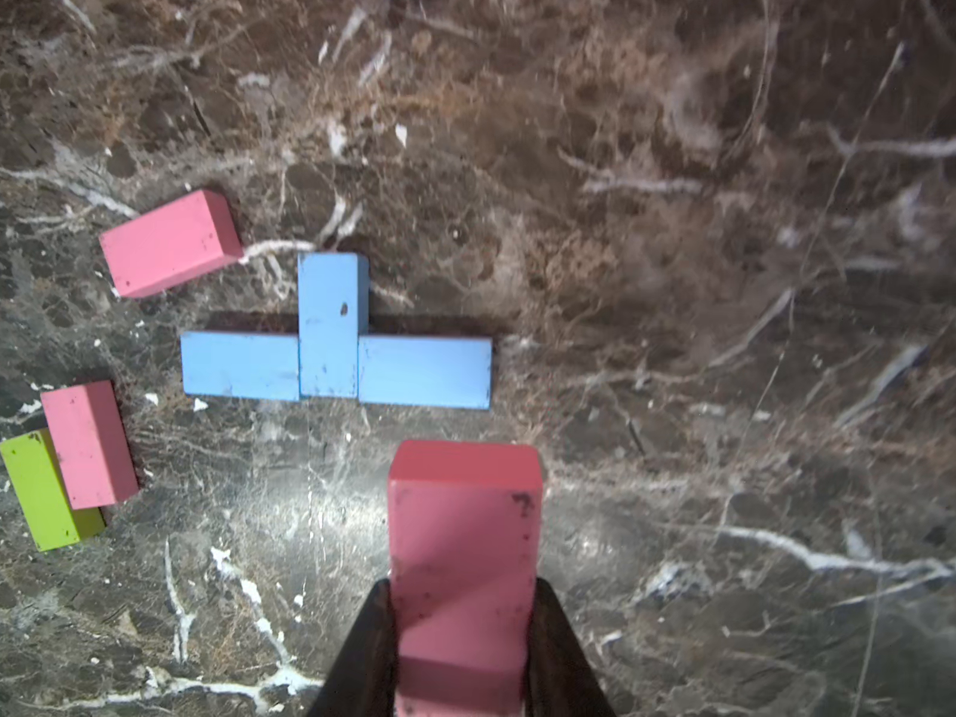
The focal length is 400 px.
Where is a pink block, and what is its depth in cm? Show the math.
Location: (466, 491)
Edges: (391, 578), (535, 578)
Size in the image = 535 - 391 = 144 px
Physical size ≈ 2.8 cm
Depth = focal length × physical size / size in the image = 400 × 2.8 / 144 = 7.8 cm
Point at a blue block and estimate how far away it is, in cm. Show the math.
Location: (410, 369)
Edges: (358, 370), (490, 373)
Size in the image = √((490 - 358)² + (373 - 370)²) = 132 px
Physical size ≈ 5.9 cm
Depth = focal length × physical size / size in the image = 400 × 5.9 / 132 = 17.9 cm
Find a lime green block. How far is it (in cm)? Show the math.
Location: (60, 526)
Edges: (31, 432), (73, 543)
Size in the image = √((73 - 31)² + (543 - 432)²) = 119 px
Physical size ≈ 5.9 cm
Depth = focal length × physical size / size in the image = 400 × 5.9 / 119 = 19.8 cm
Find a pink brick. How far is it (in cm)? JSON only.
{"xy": [84, 419], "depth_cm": 20.6}
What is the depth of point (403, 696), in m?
0.087
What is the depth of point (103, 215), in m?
0.205
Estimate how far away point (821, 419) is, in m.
0.171
